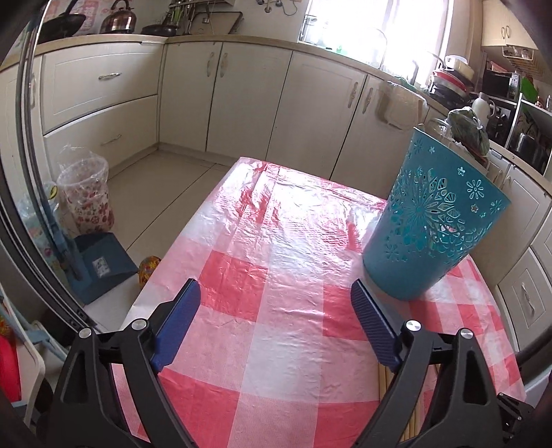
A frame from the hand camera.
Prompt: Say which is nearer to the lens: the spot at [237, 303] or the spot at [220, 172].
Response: The spot at [237, 303].

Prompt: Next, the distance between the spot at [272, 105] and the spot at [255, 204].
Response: 89.4 centimetres.

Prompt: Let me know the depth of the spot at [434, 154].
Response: 12.4 centimetres.

